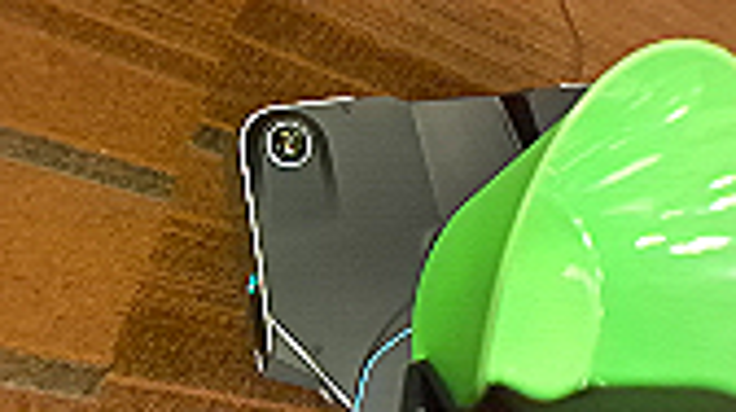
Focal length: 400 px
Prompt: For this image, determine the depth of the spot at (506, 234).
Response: 10.6 centimeters

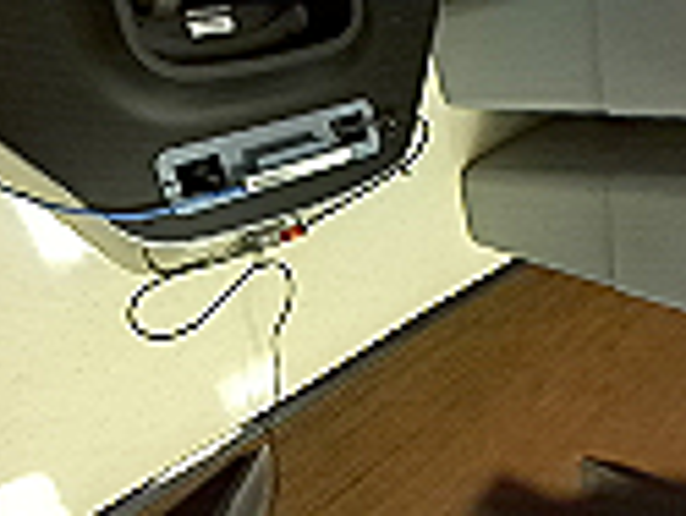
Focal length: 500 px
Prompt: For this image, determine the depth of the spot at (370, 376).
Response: 109.6 centimeters

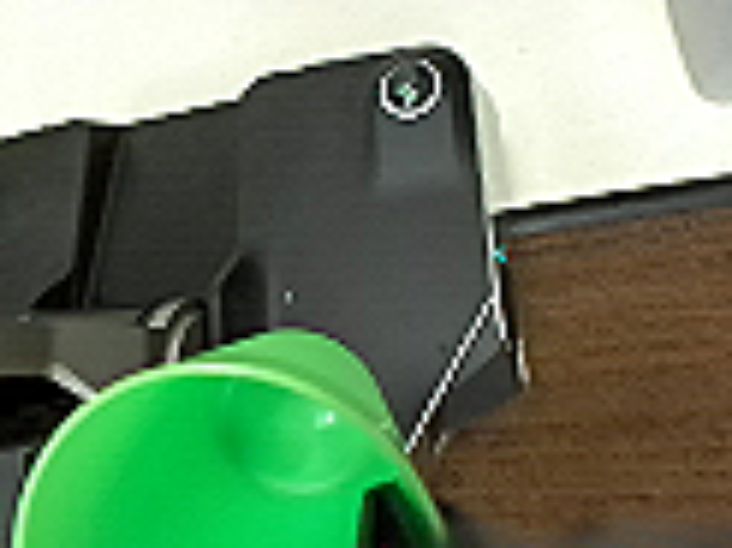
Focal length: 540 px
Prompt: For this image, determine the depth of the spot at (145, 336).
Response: 37.8 centimeters

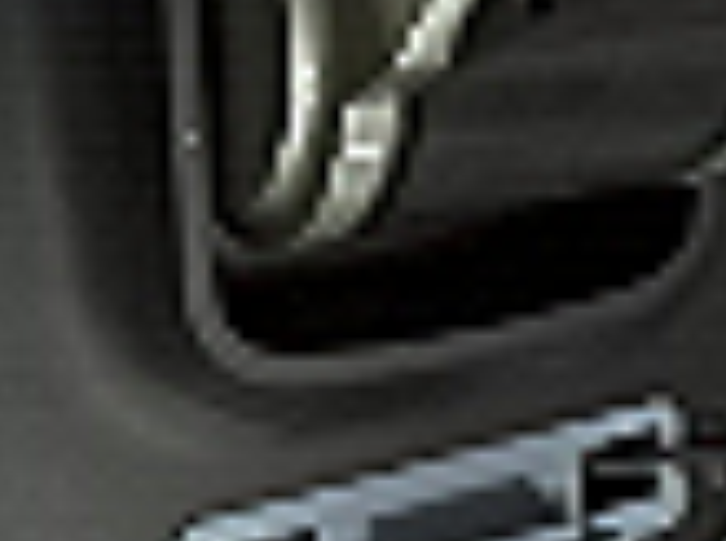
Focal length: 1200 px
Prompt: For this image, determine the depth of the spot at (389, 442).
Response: 42.9 centimeters

